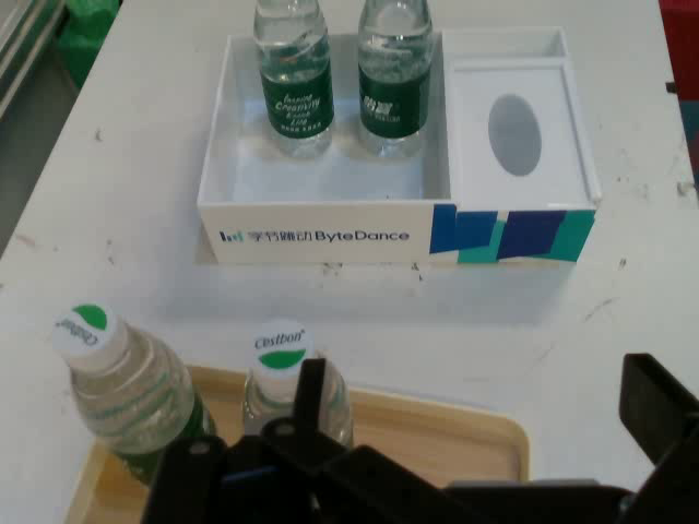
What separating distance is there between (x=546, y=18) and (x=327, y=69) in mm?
301

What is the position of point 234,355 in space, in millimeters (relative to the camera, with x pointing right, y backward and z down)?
(-91, -520, 74)

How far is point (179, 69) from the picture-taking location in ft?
2.31

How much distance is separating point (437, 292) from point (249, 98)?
0.28 meters

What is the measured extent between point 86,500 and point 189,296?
0.560ft

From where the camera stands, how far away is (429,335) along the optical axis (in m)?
0.52

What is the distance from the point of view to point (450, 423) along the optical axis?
479 millimetres

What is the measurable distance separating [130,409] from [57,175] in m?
0.37

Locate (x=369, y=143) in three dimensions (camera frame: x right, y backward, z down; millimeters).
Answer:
(18, -608, -109)

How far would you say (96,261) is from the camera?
577 mm

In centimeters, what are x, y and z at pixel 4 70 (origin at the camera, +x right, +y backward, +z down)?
(-40.0, -77.2, -22.2)

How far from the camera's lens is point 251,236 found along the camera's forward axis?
0.53 m

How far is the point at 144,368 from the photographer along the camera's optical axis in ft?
1.12

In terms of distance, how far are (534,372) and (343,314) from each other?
6.05 inches

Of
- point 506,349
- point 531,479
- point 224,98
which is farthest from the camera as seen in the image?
point 224,98

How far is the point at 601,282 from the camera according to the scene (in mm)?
538

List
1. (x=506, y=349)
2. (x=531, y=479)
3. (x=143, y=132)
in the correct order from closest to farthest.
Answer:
(x=531, y=479)
(x=506, y=349)
(x=143, y=132)

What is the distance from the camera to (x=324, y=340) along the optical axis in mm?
523

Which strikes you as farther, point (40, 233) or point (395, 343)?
point (40, 233)

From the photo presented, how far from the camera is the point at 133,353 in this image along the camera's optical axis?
1.101 ft

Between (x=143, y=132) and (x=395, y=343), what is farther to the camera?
(x=143, y=132)

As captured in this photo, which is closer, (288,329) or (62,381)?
(288,329)

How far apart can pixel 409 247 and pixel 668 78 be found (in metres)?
0.34
